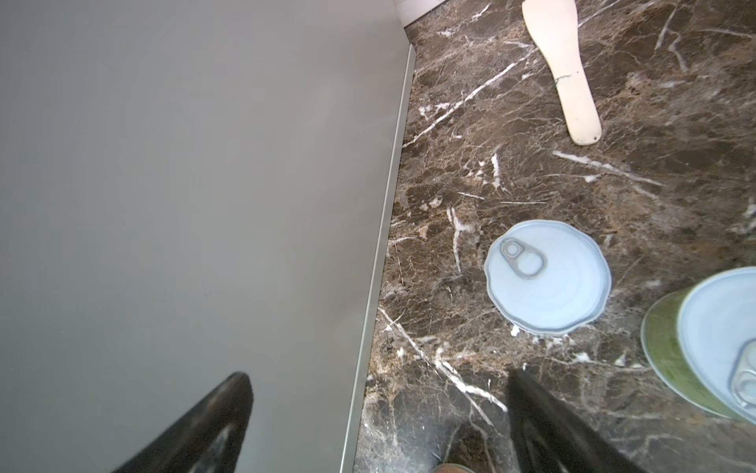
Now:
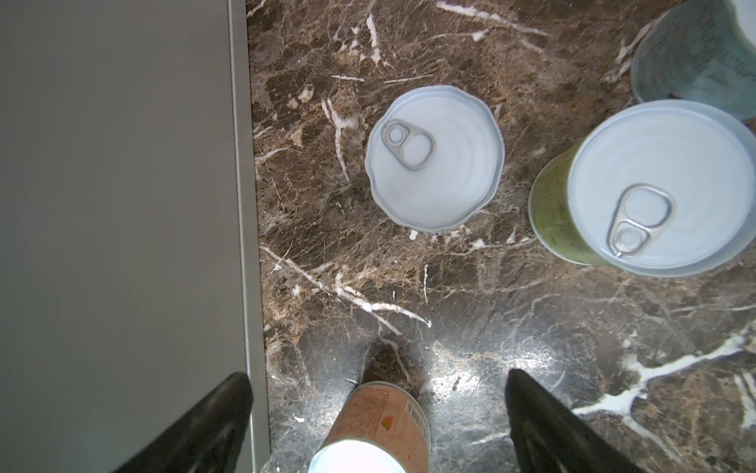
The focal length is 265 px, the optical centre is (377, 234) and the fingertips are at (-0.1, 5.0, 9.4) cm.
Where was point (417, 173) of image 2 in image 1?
[528, 281]
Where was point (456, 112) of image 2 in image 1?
[568, 242]
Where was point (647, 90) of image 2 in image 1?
out of view
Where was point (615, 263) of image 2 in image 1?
[743, 415]
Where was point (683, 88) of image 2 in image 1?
out of view
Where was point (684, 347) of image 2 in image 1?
out of view
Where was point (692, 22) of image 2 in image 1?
out of view
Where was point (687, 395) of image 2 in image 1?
out of view
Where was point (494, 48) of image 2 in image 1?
[605, 189]
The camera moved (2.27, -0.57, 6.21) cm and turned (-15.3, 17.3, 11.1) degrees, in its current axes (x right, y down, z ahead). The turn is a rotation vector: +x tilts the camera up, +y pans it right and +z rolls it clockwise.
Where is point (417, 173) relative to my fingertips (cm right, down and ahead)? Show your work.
Match in image 1: (528, 281)
Lens distortion: small
Without the rotation = (528, 281) rotated by (15.3, -17.3, -11.1) degrees = (434, 189)
Shift in x = 434 - 417 = 17 px
Pixels from centre = 434 - 377 = 57 px
Depth = (focal length * move right - pixels from centre * move ahead) / shift = (265 * 2.27 - 57 * 6.21) / 17 = (601.55 - 353.97) / 17 = 247.58 / 17 = 14.6 cm
Right of the camera: about 2.2 cm
Down from the camera: about -3.1 cm
Offset = (right, down, depth) - fingertips = (2.2, -3.1, 14.6) - (-0.1, 5.0, 9.4) = (2.3, -8.1, 5.2) cm
Would closing now pinch that exact spot? no
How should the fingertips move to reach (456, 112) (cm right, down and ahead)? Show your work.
Match in image 1: (568, 242)
Lens distortion: small, but non-square pixels can throw off triangulation
Depth by eye: about 14.4 cm
Right of the camera: about 4.3 cm
Down from the camera: about -6.2 cm
Offset = (right, down, depth) - fingertips = (4.3, -6.2, 14.4) - (-0.1, 5.0, 9.4) = (4.4, -11.2, 5.0) cm
Would closing now pinch that exact spot? no
